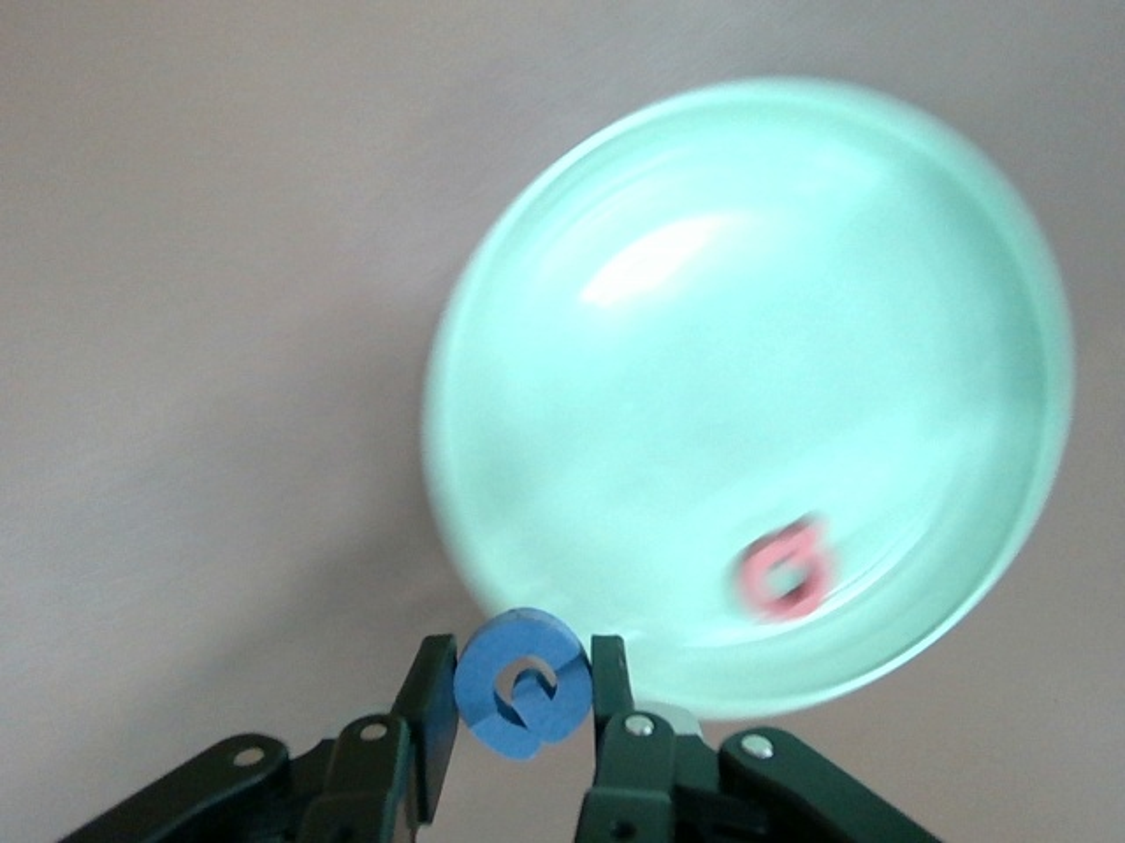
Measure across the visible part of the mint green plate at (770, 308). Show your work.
Physical size ≈ 19.7 cm
Edges: (488, 235), (1020, 544)
Size in the image = sqrt((1020 - 488)^2 + (544 - 235)^2) = 615 px
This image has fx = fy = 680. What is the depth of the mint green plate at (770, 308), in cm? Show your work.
Depth = focal length * physical size / size in the image = 680 * 19.7 / 615 = 21.8 cm
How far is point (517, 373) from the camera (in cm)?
22.3
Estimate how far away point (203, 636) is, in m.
0.240
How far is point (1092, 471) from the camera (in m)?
0.247
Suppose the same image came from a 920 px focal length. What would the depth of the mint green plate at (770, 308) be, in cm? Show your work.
Depth = focal length * physical size / size in the image = 920 * 19.7 / 615 = 29.5 cm
